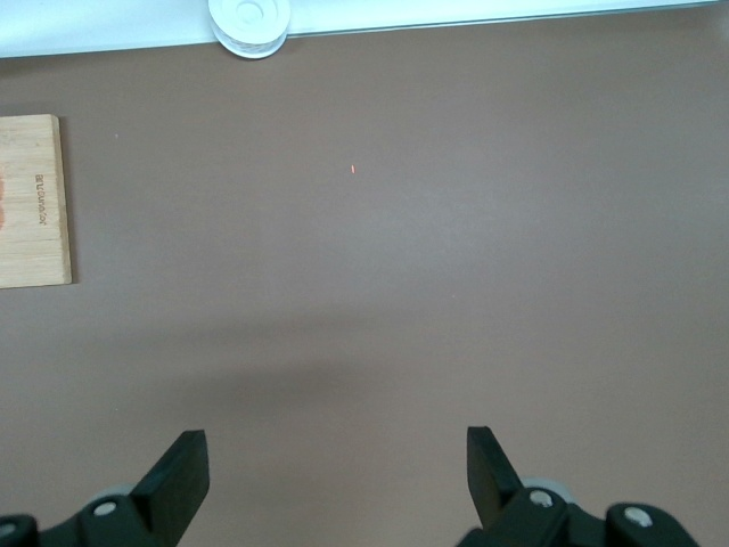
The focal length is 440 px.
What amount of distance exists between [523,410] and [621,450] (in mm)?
157

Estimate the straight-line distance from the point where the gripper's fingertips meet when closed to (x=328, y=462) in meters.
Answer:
0.523

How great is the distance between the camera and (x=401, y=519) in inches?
25.24

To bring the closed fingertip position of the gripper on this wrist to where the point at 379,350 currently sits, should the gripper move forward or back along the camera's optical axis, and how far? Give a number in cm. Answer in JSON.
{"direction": "forward", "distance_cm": 47.2}

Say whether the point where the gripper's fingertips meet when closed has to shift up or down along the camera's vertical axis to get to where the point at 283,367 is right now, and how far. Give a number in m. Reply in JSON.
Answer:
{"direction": "down", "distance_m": 0.073}

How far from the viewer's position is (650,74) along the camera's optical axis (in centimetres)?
62.4

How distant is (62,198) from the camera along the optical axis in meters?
0.621

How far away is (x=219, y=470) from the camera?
0.637 m

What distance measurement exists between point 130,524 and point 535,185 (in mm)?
634

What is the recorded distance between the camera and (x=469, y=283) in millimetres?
633

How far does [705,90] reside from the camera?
24.57 inches

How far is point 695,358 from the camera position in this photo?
63.5 centimetres

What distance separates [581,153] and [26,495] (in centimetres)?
94.5

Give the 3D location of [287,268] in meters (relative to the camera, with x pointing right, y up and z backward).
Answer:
(-0.114, 0.010, -0.633)

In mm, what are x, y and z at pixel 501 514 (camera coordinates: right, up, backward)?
(31, -56, -102)

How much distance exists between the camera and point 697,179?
24.70 inches

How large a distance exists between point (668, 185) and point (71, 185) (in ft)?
2.819

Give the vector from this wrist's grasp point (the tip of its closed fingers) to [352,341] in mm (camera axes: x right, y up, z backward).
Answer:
(-11, -35, -471)

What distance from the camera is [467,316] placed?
2.080 feet

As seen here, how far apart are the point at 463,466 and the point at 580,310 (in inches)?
11.15

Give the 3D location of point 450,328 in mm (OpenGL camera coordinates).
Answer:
(119, -77, -634)

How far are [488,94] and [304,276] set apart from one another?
0.369 metres
